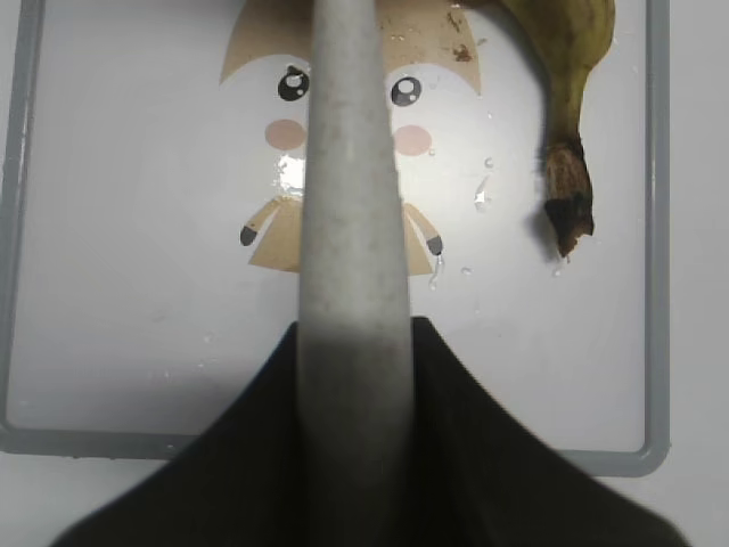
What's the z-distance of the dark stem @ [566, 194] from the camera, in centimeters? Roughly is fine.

17cm from the camera.

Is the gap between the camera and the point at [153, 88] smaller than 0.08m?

no

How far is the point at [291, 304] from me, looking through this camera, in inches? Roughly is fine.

I'd say 7in.

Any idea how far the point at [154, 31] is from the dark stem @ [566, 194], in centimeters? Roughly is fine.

The distance is about 15cm.

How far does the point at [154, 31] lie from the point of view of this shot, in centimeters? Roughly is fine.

Looks like 19cm.

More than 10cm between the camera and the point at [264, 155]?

yes

